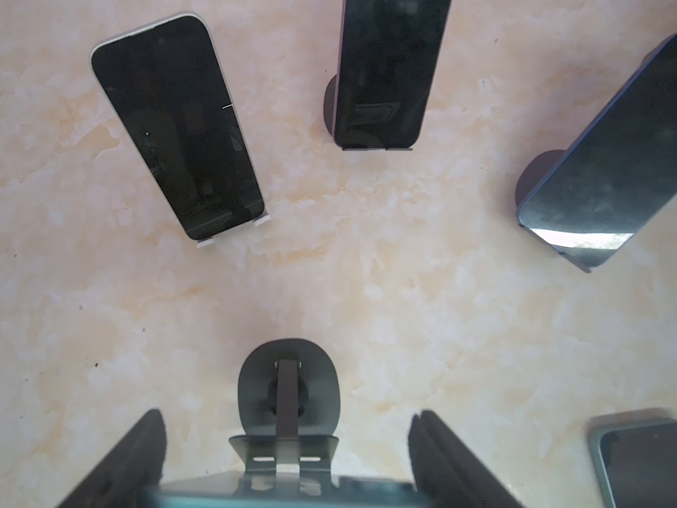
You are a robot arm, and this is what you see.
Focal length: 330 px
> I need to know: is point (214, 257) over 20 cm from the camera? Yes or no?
yes
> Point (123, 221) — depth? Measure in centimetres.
About 27.2 cm from the camera.
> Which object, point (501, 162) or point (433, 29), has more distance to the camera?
Point (501, 162), by depth.
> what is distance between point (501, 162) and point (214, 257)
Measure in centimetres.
Estimated: 27.2 cm.
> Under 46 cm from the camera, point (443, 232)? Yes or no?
yes
